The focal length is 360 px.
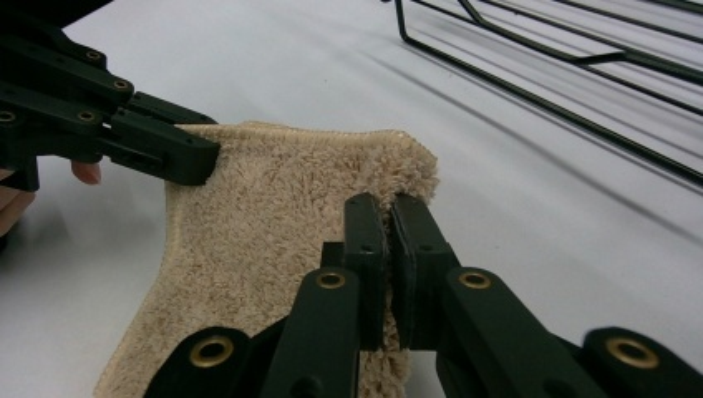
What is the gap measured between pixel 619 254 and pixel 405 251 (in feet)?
0.380

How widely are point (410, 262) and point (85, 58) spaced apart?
0.568 ft

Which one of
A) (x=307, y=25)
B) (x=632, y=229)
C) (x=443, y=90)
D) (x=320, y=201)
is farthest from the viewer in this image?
(x=307, y=25)

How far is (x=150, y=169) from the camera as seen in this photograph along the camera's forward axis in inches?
5.85

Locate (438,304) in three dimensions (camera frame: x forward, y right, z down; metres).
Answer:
(0.074, 0.018, 0.022)

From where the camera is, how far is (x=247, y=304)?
0.441 feet

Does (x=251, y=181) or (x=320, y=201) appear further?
(x=251, y=181)

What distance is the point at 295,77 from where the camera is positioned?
25.1 cm

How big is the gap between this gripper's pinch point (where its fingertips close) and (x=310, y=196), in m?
0.029

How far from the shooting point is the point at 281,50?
0.273m

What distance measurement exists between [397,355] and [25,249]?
246 mm

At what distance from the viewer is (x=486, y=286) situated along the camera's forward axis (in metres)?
0.066

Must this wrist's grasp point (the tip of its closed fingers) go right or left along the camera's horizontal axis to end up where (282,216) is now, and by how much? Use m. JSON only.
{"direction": "left", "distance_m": 0.034}

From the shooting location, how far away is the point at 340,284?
0.221 feet

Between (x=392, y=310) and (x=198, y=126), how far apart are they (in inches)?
4.72

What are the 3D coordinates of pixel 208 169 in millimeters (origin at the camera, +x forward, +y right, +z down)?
(156, -62, -12)

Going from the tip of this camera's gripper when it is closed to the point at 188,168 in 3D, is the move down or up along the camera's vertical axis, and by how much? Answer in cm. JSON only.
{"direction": "up", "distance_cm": 1.9}

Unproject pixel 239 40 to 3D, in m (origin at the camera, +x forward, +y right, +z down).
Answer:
(0.294, -0.091, -0.129)

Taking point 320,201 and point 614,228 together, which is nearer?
point 320,201

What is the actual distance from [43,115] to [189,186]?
0.189 ft

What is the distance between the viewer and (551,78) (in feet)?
0.653

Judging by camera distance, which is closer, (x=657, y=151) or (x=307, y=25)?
(x=657, y=151)

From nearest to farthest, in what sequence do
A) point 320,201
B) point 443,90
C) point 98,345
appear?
point 320,201 → point 98,345 → point 443,90

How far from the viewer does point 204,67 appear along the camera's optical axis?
11.19 inches

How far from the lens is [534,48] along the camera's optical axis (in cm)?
21.4

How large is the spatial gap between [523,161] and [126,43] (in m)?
0.359

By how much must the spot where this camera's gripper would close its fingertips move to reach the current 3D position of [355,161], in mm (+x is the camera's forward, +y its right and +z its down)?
(1, -7, -18)
